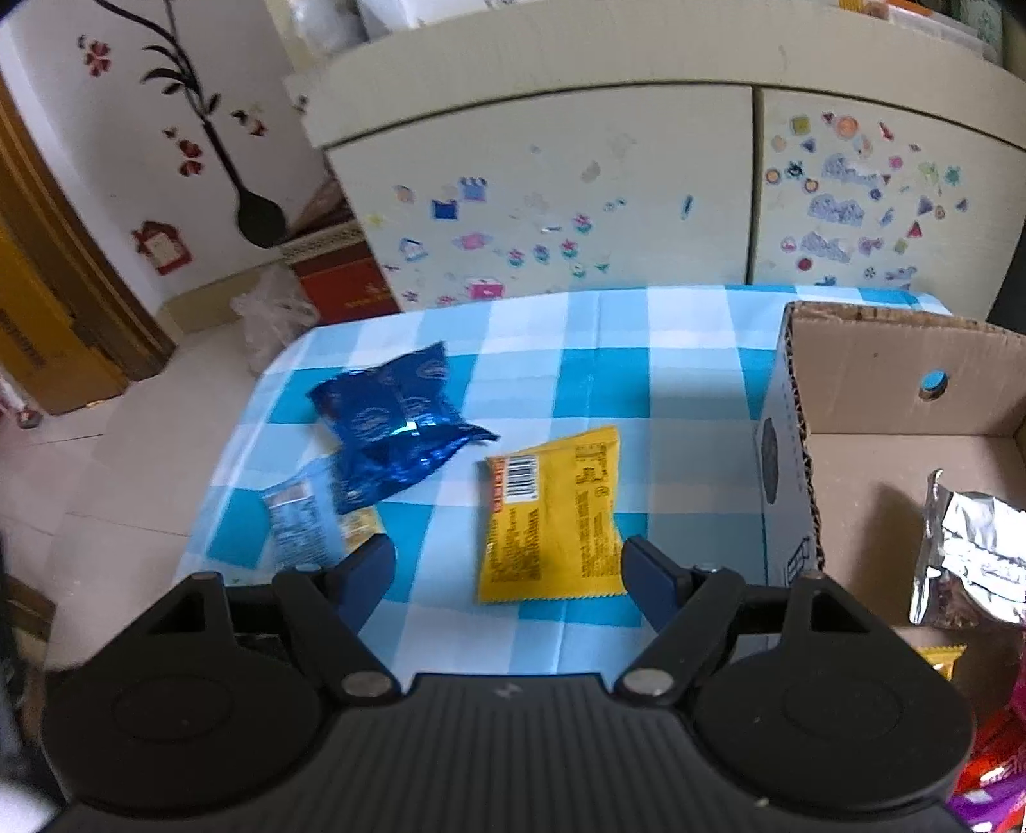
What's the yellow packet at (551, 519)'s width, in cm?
Around 5.8 cm across.
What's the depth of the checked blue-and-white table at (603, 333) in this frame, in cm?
Its depth is about 29.3 cm.
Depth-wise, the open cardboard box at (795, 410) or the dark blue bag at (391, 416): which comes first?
That would be the open cardboard box.
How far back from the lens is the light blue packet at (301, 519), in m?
It's roughly 0.237 m from the lens.
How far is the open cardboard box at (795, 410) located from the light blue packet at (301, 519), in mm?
They're about 238 mm apart.
